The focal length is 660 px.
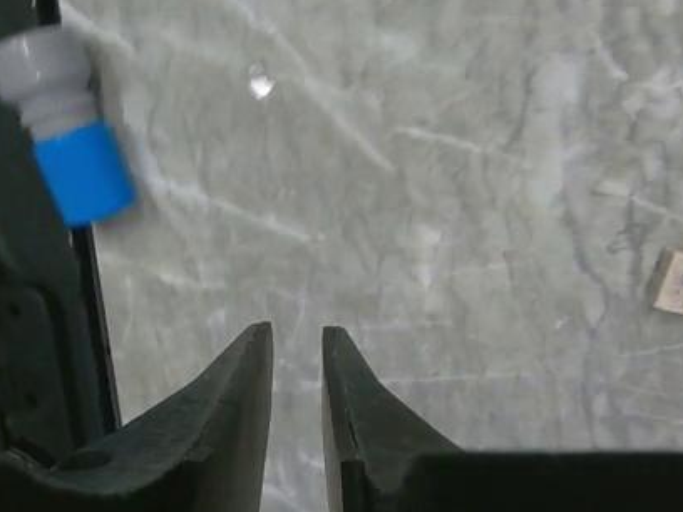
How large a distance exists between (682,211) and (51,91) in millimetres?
219

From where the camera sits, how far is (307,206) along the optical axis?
0.242 meters

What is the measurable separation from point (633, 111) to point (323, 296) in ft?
0.410

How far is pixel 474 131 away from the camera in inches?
8.95

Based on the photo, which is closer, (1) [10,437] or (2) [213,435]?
(2) [213,435]

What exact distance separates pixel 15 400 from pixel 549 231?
228 mm

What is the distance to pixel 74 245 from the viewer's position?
0.256 metres

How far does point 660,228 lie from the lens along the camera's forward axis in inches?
9.00

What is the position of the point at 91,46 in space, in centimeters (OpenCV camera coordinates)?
(-9.1, -7.7, 23.6)

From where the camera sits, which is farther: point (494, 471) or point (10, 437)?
point (10, 437)

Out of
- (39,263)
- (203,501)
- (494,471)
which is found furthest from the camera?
(39,263)

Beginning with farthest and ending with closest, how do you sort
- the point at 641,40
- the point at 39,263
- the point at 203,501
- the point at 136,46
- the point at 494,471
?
1. the point at 39,263
2. the point at 136,46
3. the point at 641,40
4. the point at 203,501
5. the point at 494,471

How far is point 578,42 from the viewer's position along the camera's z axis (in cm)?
21.5

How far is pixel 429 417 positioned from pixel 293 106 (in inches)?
5.12

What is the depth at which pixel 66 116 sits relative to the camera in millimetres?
225

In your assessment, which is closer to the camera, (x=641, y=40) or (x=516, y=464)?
(x=516, y=464)

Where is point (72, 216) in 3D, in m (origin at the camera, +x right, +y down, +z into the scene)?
(-0.096, -0.014, 0.232)

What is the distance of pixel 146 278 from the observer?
25.9cm

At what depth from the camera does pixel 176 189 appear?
0.247 m

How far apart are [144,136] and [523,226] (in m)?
0.142

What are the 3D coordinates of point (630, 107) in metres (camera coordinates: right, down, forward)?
(0.095, -0.049, 0.219)

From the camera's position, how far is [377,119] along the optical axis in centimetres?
23.0

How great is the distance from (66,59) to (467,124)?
14.0cm
